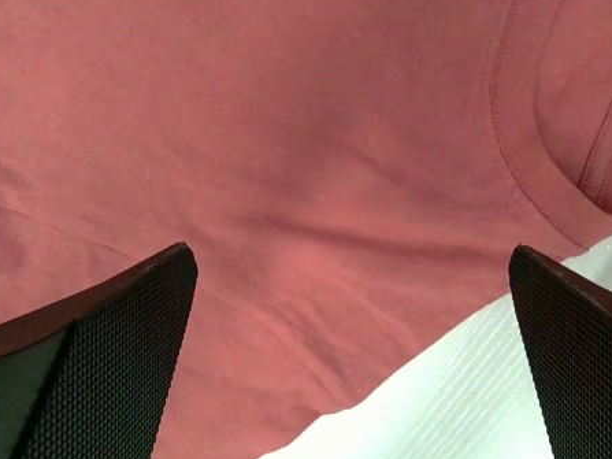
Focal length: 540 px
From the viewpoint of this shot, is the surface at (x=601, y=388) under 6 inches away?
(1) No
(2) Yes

2

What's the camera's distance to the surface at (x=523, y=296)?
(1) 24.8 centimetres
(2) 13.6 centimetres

2

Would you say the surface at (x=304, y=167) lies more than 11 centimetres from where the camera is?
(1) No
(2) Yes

2

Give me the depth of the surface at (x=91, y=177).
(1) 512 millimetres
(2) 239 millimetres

2

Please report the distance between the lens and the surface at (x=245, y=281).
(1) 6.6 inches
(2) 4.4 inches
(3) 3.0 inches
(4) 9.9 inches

4

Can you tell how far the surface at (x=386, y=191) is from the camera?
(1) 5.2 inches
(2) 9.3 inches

2

